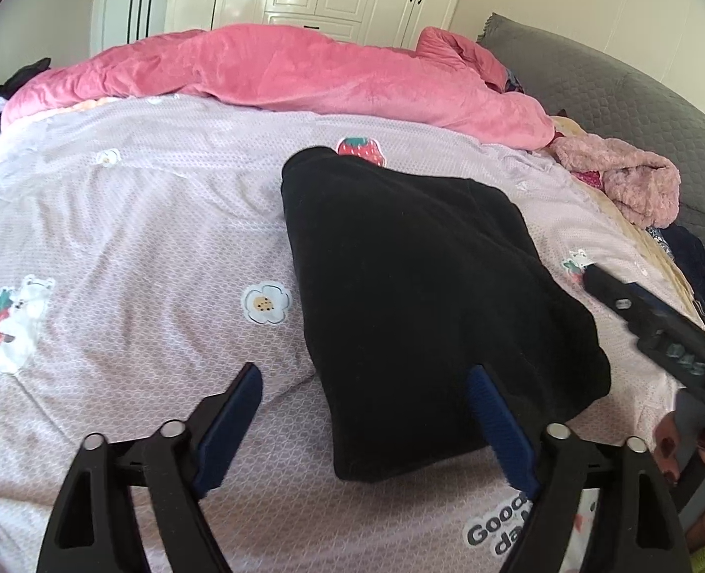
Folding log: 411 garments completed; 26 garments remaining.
<question>The point at (345, 182) or the point at (434, 311), which one's closer?</question>
<answer>I'd say the point at (434, 311).</answer>
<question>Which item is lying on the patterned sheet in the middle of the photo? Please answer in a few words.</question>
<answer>A black cloth item</answer>
<question>Would you say the black garment at (415, 290) or the rolled pink blanket at (275, 80) is farther from the camera?</question>
<answer>The rolled pink blanket sits farther back.</answer>
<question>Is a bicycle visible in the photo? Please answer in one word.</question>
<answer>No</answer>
<question>I need to know which of the pink patterned bedsheet at (130, 230) and the point at (426, 276) is farther from the camera.</question>
<answer>My answer is the pink patterned bedsheet at (130, 230).</answer>
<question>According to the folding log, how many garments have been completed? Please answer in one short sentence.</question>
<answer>The log states that 411 garments have been completed.</answer>
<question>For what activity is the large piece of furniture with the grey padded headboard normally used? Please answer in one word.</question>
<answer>Sleeping</answer>
